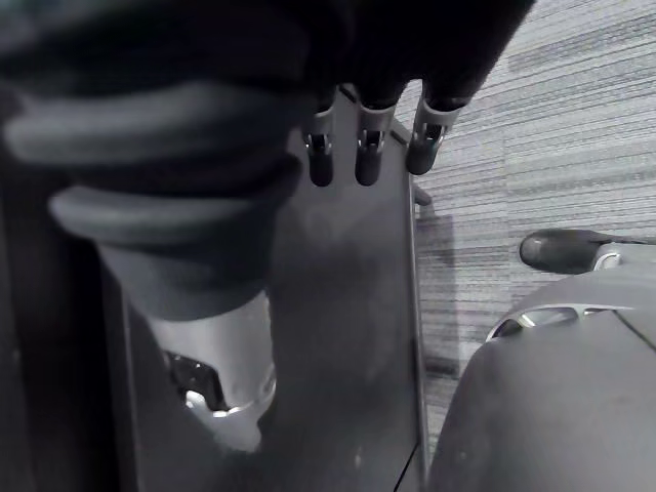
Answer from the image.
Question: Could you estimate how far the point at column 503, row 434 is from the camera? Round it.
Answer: About 8 centimeters

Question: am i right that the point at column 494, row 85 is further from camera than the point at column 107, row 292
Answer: Yes

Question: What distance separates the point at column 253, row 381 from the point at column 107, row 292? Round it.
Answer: About 6 centimeters

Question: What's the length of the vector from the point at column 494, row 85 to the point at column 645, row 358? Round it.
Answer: About 60 centimeters

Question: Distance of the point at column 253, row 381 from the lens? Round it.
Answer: About 8 centimeters

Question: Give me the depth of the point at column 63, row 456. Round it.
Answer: About 8 centimeters

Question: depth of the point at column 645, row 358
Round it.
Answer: About 13 centimeters

